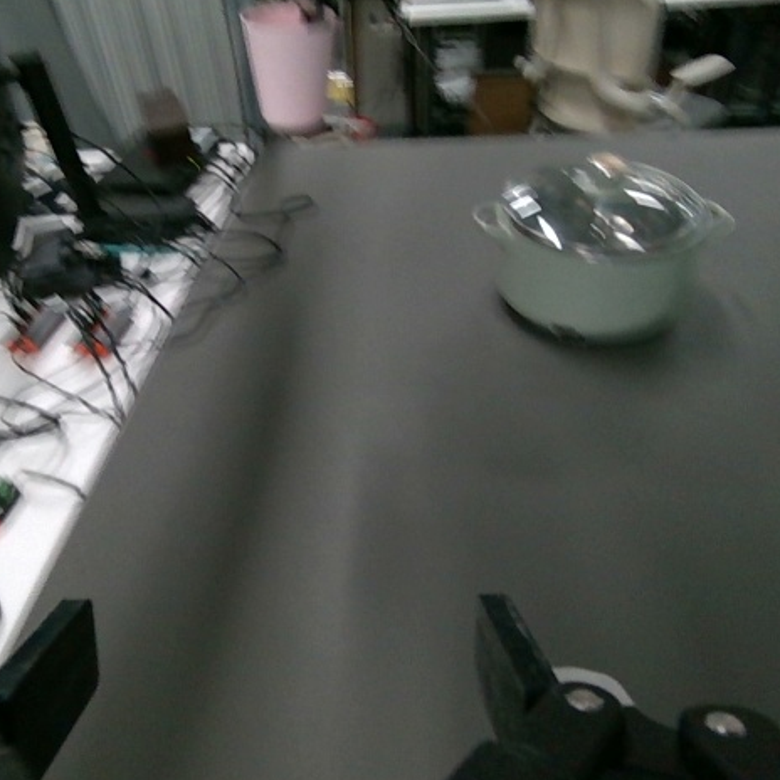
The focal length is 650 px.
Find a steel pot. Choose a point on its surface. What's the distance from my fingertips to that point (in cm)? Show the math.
Where the fingertips would meet: at (287, 638), depth ≈ 16.4 cm
Steel pot: at (600, 234), depth ≈ 75.8 cm
Ahead = object depth - fingertip depth = 75.8 - 16.4 = 59.4 cm
Right of the fingertips ≈ 32.9 cm
Down from the fingertips ≈ -24.7 cm
Distance = √(ahead² + right² + down²) = √(59.4² + 32.9² + (-24.7)²) = 72.3 cm
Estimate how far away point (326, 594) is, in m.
0.616
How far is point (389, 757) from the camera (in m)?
0.507
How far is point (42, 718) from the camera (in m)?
0.123
